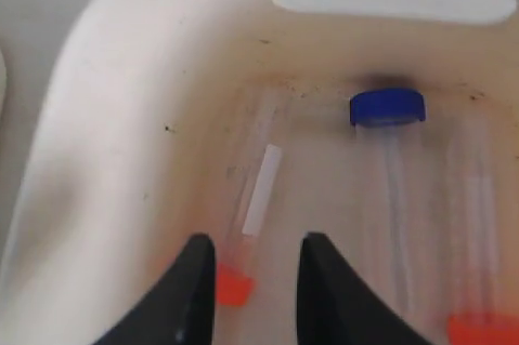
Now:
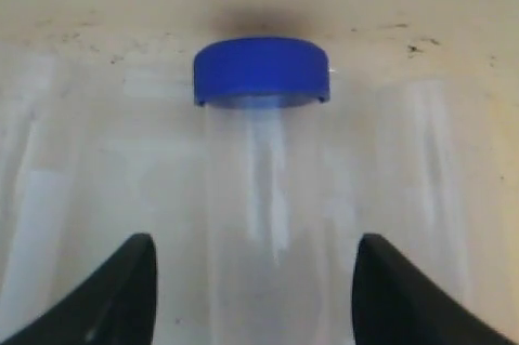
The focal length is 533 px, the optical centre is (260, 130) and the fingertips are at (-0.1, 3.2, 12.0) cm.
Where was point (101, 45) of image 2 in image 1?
[297, 87]
